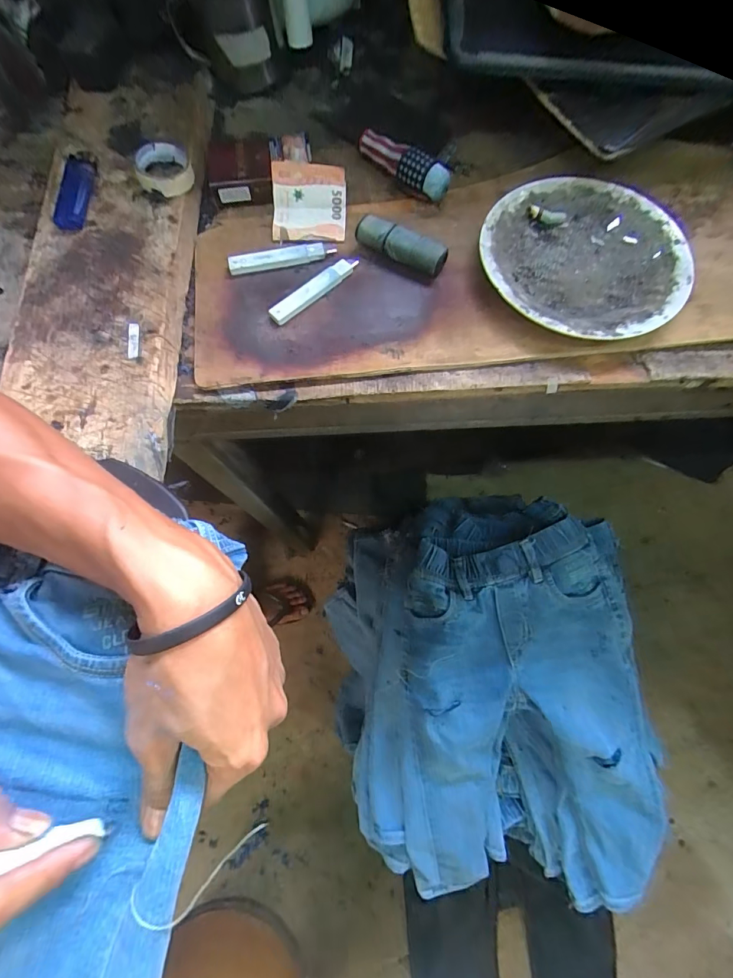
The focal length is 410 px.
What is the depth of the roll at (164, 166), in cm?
36.7
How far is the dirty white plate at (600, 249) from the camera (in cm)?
35.7
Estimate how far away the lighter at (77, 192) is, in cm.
36.7
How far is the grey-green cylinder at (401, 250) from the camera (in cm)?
35.6
